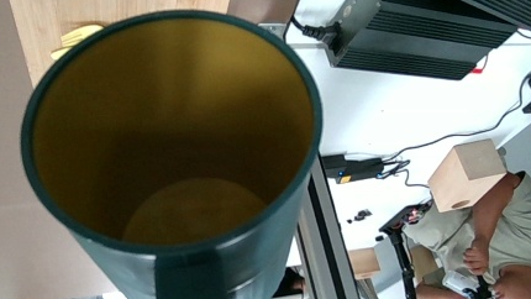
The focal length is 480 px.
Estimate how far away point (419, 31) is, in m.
0.626
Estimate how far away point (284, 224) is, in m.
0.127
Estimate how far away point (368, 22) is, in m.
0.592
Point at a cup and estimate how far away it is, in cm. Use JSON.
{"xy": [174, 177], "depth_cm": 20.5}
